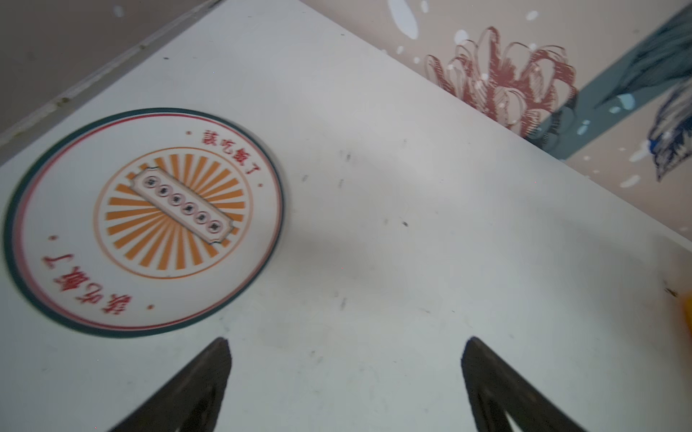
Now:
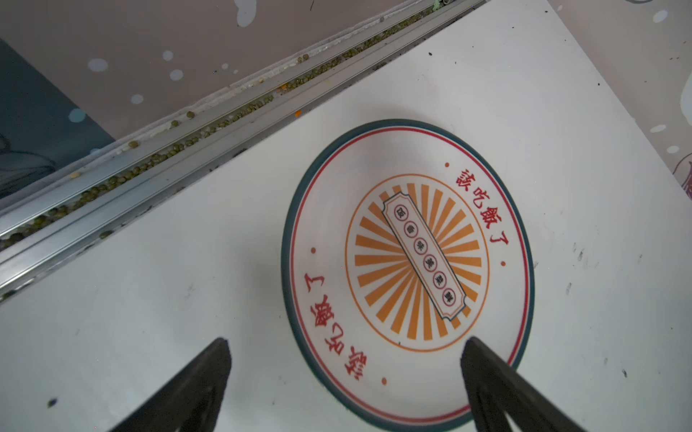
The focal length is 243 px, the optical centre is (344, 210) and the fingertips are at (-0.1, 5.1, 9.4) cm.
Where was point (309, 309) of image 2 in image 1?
[52, 281]
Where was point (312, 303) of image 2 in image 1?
[57, 276]
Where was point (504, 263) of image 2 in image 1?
[261, 185]
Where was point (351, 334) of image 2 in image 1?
[112, 286]
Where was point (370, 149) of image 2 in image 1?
[101, 143]
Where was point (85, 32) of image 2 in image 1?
out of view
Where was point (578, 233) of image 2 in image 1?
[343, 142]
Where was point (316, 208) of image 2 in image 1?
[49, 205]
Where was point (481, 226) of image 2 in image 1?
[236, 166]
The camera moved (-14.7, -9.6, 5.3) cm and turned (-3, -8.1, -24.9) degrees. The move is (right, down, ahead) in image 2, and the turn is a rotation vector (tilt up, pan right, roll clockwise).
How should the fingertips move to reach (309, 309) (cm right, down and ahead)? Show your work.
Same point in image 1: (52, 281)
Lens distortion: small
Corrected for the turn = (52, 281) rotated by (3, 8.1, 24.9) degrees = (124, 155)
Disparity in x = 124 - 309 = -185 px
Pixels from centre = 124 - 344 = -220 px
Depth = (focal length * move right - pixels from centre * move ahead) / disparity = (243 * (-14.7) - (-220) * 5.3) / (-185) = (-3572.1 - (-1166)) / (-185) = -2406.1 / (-185) = 13.0 cm
Right of the camera ≈ -1.9 cm
Down from the camera ≈ 5.0 cm
Offset = (right, down, depth) - fingertips = (-1.9, 5.0, 13.0) - (-0.1, 5.1, 9.4) = (-1.8, -0.1, 3.6) cm
Is that point where the fingertips would close? no
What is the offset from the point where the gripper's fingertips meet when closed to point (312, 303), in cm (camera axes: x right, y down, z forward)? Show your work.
Same point in image 1: (57, 276)
Lens distortion: small
Corrected for the turn = (57, 276) rotated by (3, 8.1, 24.9) degrees = (129, 153)
Disparity in x = 129 - 312 = -183 px
Pixels from centre = 129 - 344 = -215 px
Depth = (focal length * move right - pixels from centre * move ahead) / disparity = (243 * (-14.7) - (-215) * 5.3) / (-183) = (-3572.1 - (-1139.5)) / (-183) = -2432.6 / (-183) = 13.3 cm
Right of the camera ≈ -1.7 cm
Down from the camera ≈ 4.8 cm
Offset = (right, down, depth) - fingertips = (-1.7, 4.8, 13.3) - (-0.1, 5.1, 9.4) = (-1.6, -0.3, 3.9) cm
Is that point where the fingertips would close? no
